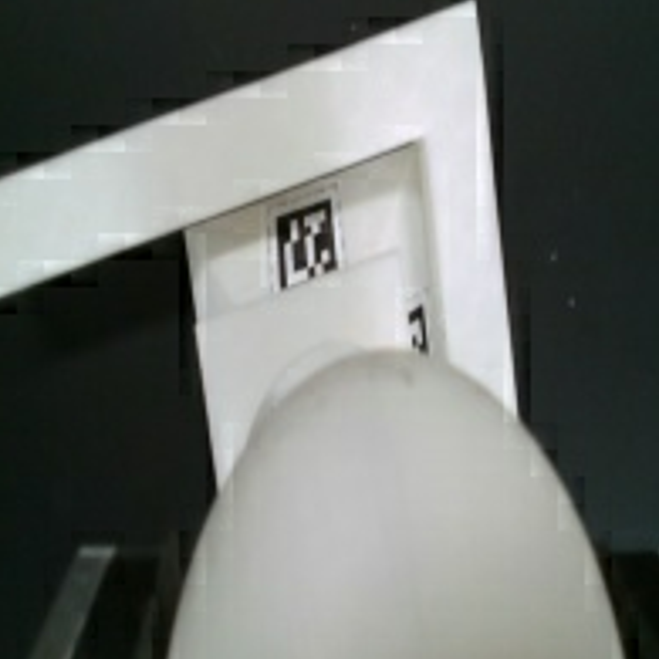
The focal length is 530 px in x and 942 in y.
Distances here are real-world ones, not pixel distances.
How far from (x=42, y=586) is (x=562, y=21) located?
0.235 m

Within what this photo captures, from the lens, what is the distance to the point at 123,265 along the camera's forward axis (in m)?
0.206

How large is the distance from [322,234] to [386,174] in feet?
0.085

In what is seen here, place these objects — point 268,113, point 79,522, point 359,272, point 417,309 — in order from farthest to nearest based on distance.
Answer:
point 79,522 > point 417,309 > point 268,113 > point 359,272

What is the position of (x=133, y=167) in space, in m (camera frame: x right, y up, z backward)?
(-0.063, 0.029, -0.173)

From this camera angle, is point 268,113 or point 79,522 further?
point 79,522

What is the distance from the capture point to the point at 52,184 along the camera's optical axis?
0.173 m

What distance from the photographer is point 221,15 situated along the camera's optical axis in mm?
197

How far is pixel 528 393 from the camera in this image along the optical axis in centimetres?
20.7

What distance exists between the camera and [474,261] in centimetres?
17.4

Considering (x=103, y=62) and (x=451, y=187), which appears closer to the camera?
(x=451, y=187)

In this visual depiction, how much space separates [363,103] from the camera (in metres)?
0.169

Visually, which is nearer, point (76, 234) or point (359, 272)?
point (359, 272)

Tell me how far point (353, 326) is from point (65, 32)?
132 mm

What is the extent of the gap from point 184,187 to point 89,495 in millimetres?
88

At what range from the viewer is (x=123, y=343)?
209 mm

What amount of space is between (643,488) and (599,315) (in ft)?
0.143

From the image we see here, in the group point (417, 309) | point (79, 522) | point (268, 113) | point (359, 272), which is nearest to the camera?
point (359, 272)

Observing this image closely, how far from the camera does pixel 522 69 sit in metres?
0.196

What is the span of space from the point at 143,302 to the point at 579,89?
0.560ft

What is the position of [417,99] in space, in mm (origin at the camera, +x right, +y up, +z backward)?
(28, 41, -169)

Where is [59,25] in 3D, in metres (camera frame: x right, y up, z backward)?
(-0.099, 0.063, -0.199)

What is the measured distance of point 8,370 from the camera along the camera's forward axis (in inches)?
8.30
